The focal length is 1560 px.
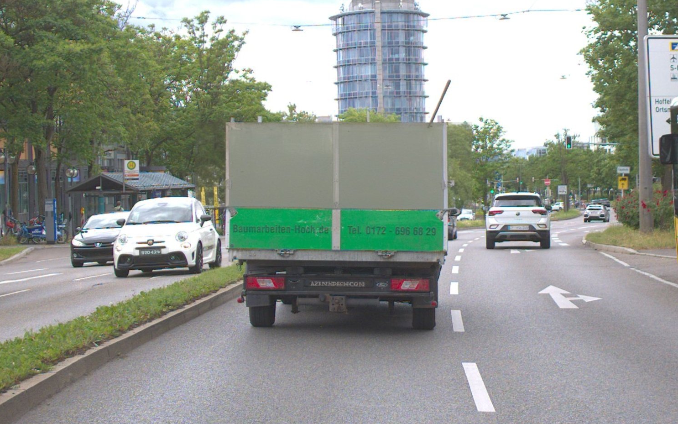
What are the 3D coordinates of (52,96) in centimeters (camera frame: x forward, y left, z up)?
(6457, 1187, 476)

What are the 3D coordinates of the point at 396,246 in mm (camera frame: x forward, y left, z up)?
(14782, -541, -324)

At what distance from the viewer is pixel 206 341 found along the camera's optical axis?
50.1 ft

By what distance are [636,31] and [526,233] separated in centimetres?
730

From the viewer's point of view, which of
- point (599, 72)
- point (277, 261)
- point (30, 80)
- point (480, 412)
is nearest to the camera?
point (480, 412)

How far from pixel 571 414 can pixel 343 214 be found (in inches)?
178

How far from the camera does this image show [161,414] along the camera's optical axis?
10.4 m

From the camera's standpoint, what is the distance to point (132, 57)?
70.8 metres

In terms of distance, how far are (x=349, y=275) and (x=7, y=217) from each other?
10.9 metres

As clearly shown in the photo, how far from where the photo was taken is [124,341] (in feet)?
45.6

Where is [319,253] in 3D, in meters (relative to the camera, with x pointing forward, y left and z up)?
(14.81, 0.19, -0.39)

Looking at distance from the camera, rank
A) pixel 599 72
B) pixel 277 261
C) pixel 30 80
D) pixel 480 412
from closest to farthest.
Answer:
pixel 480 412, pixel 277 261, pixel 599 72, pixel 30 80

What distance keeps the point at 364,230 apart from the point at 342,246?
0.25 metres

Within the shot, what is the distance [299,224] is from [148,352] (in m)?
1.88

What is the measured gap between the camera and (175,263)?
97.0ft

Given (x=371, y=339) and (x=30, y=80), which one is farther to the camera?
(x=30, y=80)

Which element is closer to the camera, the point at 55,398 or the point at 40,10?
the point at 55,398

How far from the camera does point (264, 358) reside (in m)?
14.1

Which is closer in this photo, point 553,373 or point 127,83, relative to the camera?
point 553,373

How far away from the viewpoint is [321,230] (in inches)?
582

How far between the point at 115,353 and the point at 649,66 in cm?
3296

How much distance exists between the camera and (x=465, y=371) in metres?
13.2

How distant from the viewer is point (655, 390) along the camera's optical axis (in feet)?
39.3
